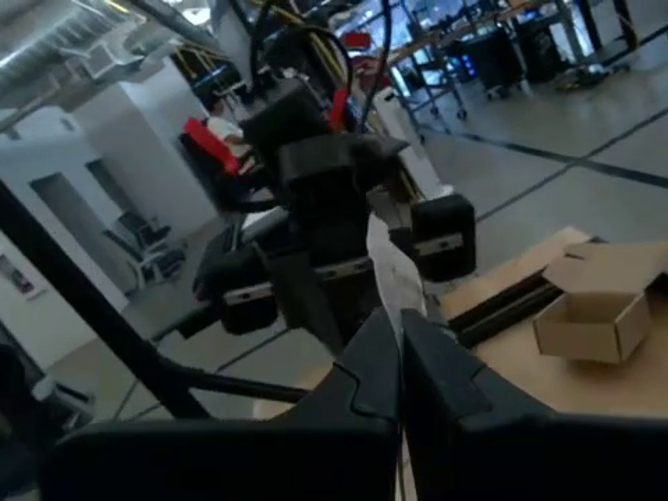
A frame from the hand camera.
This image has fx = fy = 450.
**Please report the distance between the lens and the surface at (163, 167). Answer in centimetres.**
Depth: 516.9 cm.

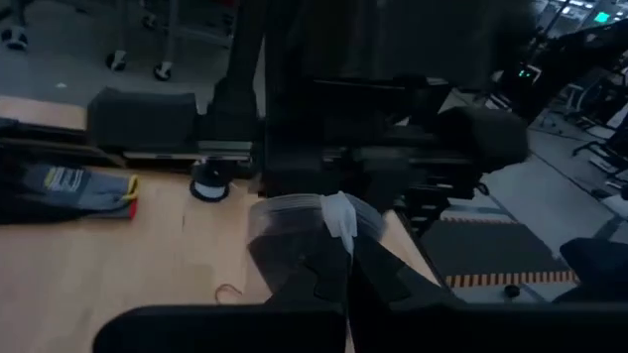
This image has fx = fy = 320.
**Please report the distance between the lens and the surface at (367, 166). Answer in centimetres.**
Depth: 13.1 cm.

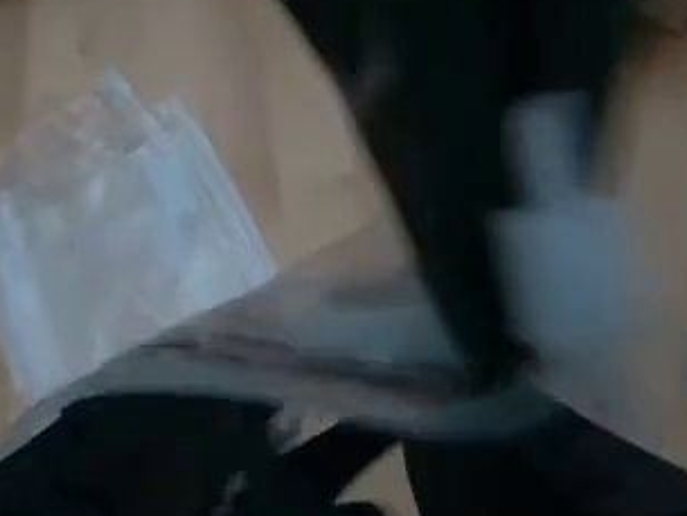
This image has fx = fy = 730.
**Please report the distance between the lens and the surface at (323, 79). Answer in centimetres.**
Depth: 44.5 cm.

